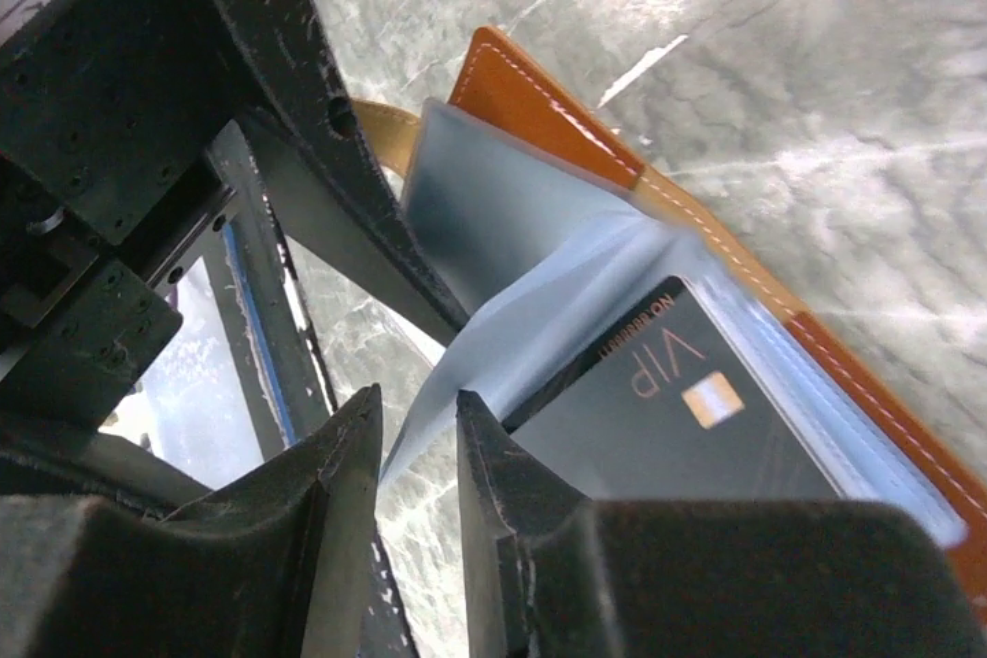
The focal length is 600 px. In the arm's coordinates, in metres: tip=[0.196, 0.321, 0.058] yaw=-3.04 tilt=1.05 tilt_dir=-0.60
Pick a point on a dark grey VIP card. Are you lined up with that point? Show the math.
Dark grey VIP card: pixel (665, 428)
Going straight down, the gripper lands at: (437, 395)
Offset right in the image ≈ 0.046 m
Offset up in the image ≈ 0.001 m
Image right, in the arm's axes = (cos(yaw), sin(yaw)) = (cos(-3.04), sin(-3.04)) = (-0.995, -0.101)
Image up, in the arm's axes = (-sin(yaw), cos(yaw)) = (0.101, -0.995)
Move = offset right × image right + offset up × image up = 0.046 × (-0.995, -0.101) + 0.001 × (0.101, -0.995) = (-0.046, -0.006) m
New position = tip + move = (0.196, 0.321) + (-0.046, -0.006) = (0.150, 0.315) m
Length of the move = √((-0.046)² + (-0.006)²) = 0.046 m
Lined up (within 0.02 m)? 0.046 ≥ 0.02, so no
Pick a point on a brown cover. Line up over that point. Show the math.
Brown cover: pixel (507, 92)
Going straight down, the gripper lands at: (437, 395)
Offset right in the image ≈ -0.005 m (measured parallel to the ground, though from here the point appears right of the landing spot)
Offset up in the image ≈ 0.075 m
Image right, in the arm's axes = (cos(yaw), sin(yaw)) = (cos(-3.04), sin(-3.04)) = (-0.995, -0.101)
Image up, in the arm's axes = (-sin(yaw), cos(yaw)) = (0.101, -0.995)
Move = offset right × image right + offset up × image up = -0.005 × (-0.995, -0.101) + 0.075 × (0.101, -0.995) = (0.013, -0.074) m
New position = tip + move = (0.196, 0.321) + (0.013, -0.074) = (0.209, 0.247) m
Length of the move = √(0.013² + (-0.074)²) = 0.075 m
Lined up already (within 0.02 m)? 0.075 ≥ 0.02, so no
